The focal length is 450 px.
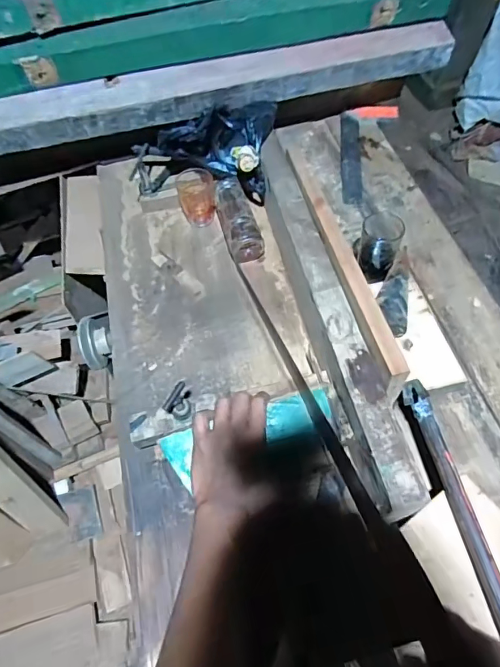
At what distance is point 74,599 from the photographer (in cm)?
125.3

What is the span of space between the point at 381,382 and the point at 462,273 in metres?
0.33

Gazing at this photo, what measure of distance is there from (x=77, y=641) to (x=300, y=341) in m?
1.08

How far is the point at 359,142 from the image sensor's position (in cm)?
94.5

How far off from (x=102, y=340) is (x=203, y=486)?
0.36 meters

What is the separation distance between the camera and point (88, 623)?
3.895ft

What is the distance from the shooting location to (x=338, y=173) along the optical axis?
897 millimetres

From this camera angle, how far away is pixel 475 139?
2.03 meters

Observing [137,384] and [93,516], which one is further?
[93,516]

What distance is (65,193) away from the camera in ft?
3.17

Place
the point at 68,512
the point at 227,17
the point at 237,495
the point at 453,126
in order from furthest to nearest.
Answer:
the point at 453,126 > the point at 68,512 > the point at 227,17 > the point at 237,495

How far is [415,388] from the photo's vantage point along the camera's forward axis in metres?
0.54

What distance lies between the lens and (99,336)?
767mm

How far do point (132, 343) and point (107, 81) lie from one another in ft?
1.61

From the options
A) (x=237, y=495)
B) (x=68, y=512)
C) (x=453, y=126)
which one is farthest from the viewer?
(x=453, y=126)

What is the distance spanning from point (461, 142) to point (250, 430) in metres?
2.06

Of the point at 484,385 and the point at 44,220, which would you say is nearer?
the point at 484,385

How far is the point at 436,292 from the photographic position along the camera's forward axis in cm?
74.0

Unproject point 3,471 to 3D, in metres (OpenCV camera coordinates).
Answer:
(-0.573, 0.321, 1.041)

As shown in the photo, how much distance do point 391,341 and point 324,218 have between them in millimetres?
236

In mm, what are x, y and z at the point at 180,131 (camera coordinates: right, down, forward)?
(-115, -333, 740)

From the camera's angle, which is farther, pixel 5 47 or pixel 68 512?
pixel 68 512

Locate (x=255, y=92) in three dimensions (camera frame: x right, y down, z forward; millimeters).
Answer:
(11, -439, 816)
